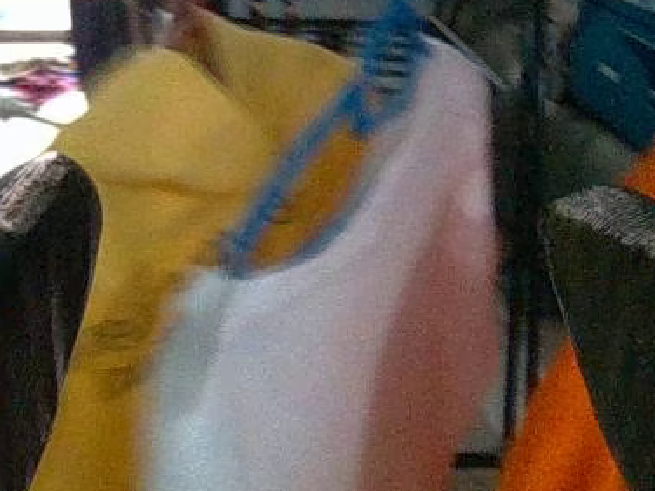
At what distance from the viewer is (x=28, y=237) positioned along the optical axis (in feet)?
0.245

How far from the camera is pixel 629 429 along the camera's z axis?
0.090 m

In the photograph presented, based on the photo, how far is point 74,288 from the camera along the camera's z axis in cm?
8.8

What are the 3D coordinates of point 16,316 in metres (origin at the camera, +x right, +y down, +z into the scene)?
(-0.031, 0.007, 0.070)

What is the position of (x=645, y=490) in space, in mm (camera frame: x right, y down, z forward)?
(36, 28, 88)

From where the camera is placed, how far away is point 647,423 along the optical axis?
86 millimetres

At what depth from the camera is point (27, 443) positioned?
7.6 centimetres

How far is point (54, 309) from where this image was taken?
81mm

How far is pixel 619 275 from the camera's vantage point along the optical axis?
0.289 ft

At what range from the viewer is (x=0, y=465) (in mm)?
69

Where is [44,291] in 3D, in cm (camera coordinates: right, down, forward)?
(-3.1, 0.5, 7.7)

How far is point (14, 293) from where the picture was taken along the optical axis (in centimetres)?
7.0
